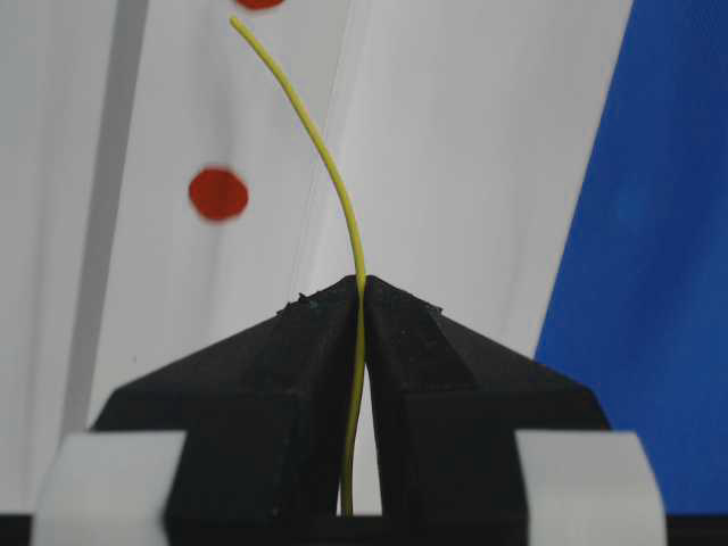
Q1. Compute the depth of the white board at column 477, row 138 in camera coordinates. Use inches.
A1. 9.2 in.

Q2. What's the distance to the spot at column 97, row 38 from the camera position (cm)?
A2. 21.2 cm.

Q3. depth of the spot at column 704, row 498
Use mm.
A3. 265 mm.

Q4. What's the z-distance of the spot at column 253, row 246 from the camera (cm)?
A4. 20.8 cm.

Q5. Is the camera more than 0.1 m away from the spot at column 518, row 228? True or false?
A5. True.

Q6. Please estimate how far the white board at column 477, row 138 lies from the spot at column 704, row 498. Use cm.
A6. 15.8 cm.

